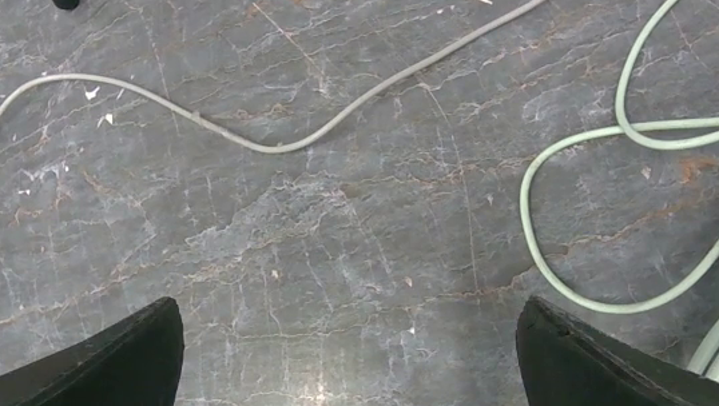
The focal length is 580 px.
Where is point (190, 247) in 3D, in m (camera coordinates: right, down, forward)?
(-0.097, 0.026, 0.328)

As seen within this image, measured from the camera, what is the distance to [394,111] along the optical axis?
0.317 metres

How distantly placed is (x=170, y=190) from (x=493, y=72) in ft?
0.640

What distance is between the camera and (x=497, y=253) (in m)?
0.281

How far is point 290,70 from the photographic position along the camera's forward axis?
0.343m

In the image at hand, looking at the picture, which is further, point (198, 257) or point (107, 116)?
point (107, 116)

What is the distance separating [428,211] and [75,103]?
0.811ft

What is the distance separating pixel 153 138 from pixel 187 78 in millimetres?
43

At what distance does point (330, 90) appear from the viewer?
0.332 meters

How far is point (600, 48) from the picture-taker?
0.296 m

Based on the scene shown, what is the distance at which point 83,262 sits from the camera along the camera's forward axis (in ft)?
1.131

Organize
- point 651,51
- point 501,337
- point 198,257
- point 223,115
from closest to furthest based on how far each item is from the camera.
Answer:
point 501,337 → point 651,51 → point 198,257 → point 223,115

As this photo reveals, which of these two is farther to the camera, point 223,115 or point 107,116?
point 107,116

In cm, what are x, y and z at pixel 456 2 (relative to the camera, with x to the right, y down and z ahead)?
(5.3, -11.0, 32.6)

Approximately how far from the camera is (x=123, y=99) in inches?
14.59

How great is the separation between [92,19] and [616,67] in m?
0.331

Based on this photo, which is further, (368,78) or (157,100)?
(157,100)

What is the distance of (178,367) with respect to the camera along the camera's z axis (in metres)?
0.142

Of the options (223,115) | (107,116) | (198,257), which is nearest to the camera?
(198,257)

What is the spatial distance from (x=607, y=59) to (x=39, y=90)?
0.355 m

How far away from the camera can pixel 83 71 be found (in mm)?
386

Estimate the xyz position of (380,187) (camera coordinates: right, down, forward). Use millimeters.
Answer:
(11, -8, 307)

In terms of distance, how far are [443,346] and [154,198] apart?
0.191m
